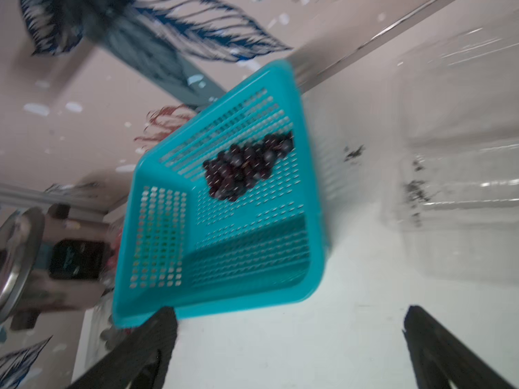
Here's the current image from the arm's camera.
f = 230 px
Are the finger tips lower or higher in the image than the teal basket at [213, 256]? Lower
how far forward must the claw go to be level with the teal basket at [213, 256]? 249mm
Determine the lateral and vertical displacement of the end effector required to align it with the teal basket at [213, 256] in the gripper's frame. 138mm to the left, then 196mm down
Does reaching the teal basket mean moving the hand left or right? Left
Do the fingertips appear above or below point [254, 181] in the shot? Below
